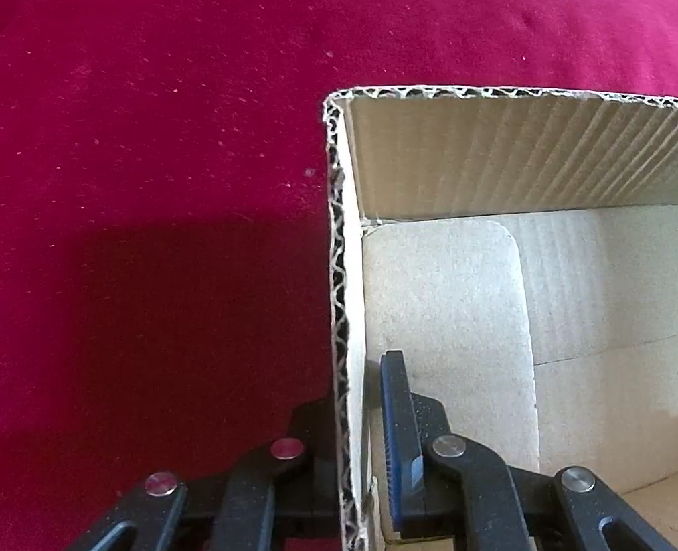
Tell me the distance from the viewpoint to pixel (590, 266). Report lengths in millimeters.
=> 132 millimeters
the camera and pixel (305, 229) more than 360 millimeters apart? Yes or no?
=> no
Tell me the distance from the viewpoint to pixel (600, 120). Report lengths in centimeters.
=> 8.5 centimeters
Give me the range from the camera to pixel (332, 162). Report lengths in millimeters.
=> 86 millimeters
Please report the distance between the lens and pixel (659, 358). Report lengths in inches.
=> 4.7 inches
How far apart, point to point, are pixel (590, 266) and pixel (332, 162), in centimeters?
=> 10.5 centimeters
